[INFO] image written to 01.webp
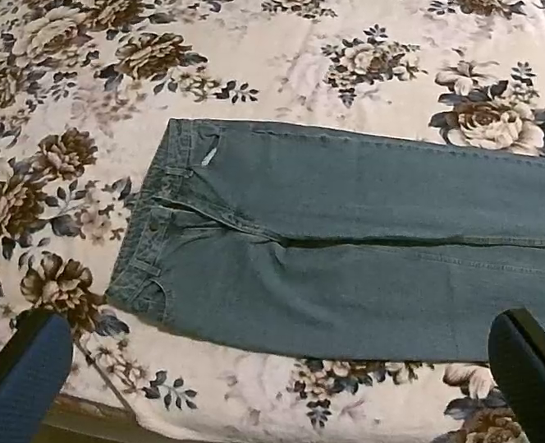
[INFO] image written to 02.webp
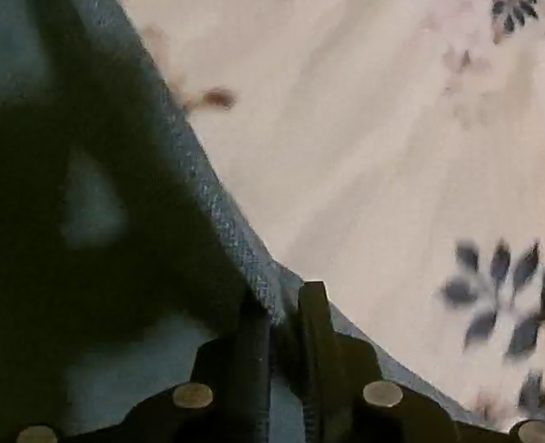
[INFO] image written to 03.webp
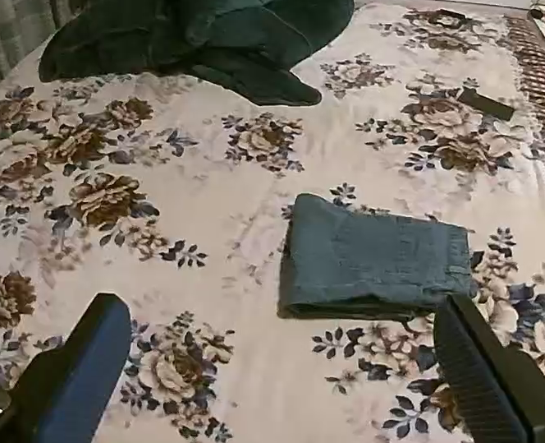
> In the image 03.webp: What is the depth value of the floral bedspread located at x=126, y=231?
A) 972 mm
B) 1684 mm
A) 972 mm
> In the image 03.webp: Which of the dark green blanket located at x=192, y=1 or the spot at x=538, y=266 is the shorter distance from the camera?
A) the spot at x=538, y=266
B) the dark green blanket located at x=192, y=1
A) the spot at x=538, y=266
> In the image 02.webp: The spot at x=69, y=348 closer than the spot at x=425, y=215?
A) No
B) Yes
B) Yes
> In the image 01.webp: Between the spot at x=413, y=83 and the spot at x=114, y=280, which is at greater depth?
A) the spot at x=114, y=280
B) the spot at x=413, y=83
B) the spot at x=413, y=83
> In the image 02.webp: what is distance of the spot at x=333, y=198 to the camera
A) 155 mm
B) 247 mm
B) 247 mm
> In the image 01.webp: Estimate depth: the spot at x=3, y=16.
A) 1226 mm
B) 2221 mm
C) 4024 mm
A) 1226 mm
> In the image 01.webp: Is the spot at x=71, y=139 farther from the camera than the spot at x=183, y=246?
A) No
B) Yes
B) Yes
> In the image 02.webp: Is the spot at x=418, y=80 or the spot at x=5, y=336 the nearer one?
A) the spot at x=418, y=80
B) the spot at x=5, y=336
B) the spot at x=5, y=336
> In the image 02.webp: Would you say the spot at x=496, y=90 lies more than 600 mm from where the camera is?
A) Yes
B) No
B) No
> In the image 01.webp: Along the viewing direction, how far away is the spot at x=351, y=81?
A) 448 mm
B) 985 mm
B) 985 mm
